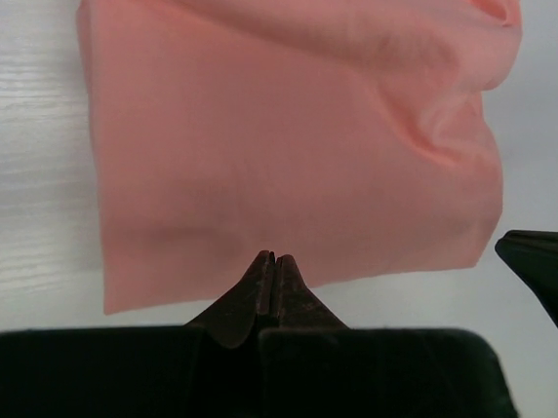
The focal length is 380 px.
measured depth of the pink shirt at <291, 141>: 19.8 centimeters
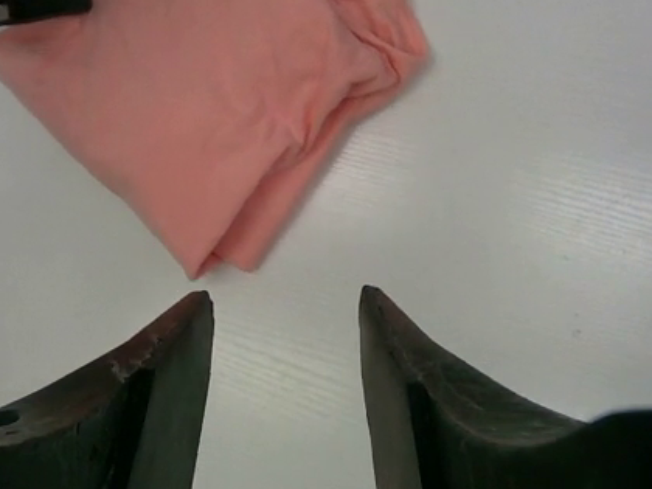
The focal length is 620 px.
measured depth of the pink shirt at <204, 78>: 38.7 centimeters
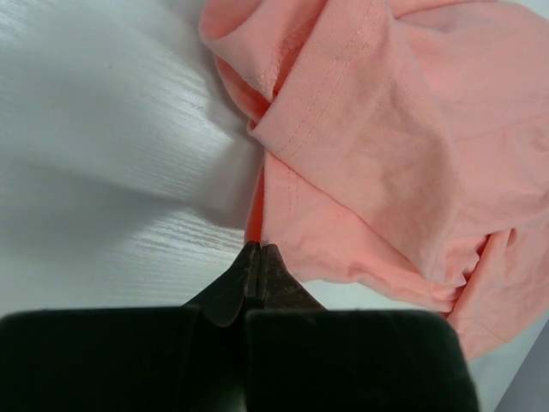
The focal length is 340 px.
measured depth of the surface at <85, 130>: 12.7 centimeters
